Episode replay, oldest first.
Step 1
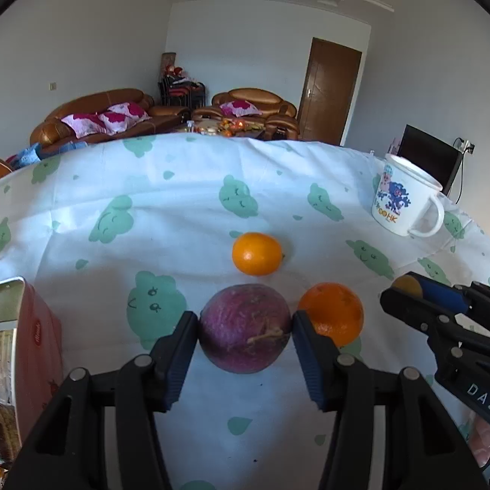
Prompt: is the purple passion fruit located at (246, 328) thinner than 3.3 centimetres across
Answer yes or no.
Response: no

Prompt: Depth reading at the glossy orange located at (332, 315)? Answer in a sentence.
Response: Measured from the camera, the glossy orange located at (332, 315) is 13.2 centimetres away.

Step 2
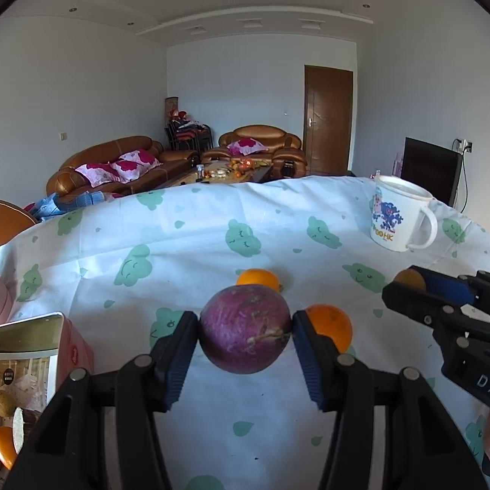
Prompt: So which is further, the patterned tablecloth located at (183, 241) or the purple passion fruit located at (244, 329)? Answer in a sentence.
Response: Comparing the purple passion fruit located at (244, 329) and the patterned tablecloth located at (183, 241), the more distant object is the patterned tablecloth.

